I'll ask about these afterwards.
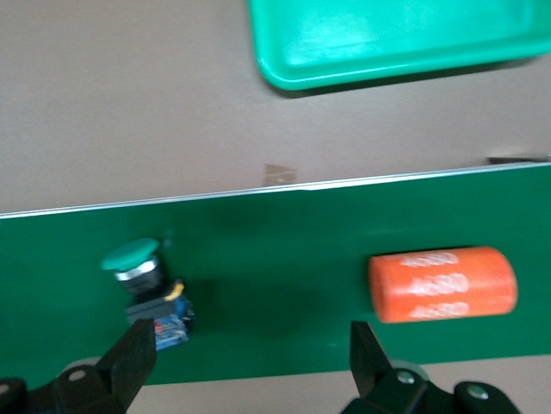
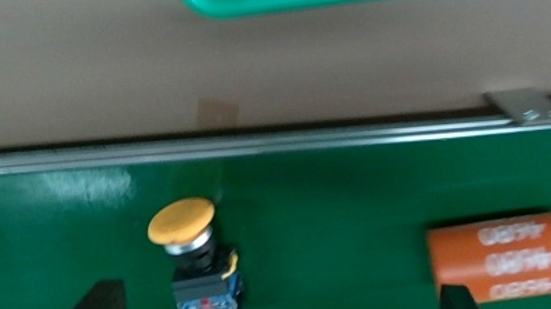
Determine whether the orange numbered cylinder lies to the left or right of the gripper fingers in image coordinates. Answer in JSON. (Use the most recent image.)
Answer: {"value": "right"}
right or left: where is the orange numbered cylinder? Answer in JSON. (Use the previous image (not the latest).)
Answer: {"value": "right"}
